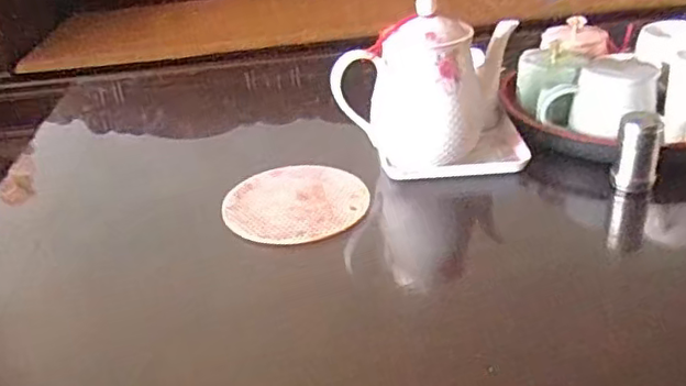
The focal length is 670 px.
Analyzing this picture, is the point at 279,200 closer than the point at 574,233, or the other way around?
the point at 279,200

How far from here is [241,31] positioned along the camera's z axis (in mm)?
1795

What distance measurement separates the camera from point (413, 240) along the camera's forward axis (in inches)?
34.28

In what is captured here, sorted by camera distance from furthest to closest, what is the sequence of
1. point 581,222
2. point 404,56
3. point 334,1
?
point 334,1 → point 581,222 → point 404,56

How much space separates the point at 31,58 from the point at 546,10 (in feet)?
4.485

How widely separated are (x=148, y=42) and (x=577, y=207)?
1273 mm

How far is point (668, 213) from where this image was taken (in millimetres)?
832

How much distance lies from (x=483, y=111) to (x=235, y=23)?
1181mm

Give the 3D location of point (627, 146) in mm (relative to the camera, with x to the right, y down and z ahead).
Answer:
(298, -48, 729)

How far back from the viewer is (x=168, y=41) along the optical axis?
1.751m

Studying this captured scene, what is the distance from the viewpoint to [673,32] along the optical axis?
0.998 m

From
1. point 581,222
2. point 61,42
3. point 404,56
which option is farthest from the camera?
point 61,42

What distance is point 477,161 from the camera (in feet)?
2.747

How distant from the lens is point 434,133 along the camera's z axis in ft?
2.549

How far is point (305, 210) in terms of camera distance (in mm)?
740

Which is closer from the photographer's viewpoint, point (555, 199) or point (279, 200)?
point (279, 200)

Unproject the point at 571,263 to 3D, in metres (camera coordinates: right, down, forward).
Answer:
(0.298, 0.093, 0.902)

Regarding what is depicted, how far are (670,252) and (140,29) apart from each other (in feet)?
4.722

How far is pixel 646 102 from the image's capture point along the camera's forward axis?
804 mm

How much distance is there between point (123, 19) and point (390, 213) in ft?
4.291

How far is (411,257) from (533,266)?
0.167m

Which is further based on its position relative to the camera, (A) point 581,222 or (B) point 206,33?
(B) point 206,33

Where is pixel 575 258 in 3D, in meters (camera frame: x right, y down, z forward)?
(0.304, 0.087, 0.901)
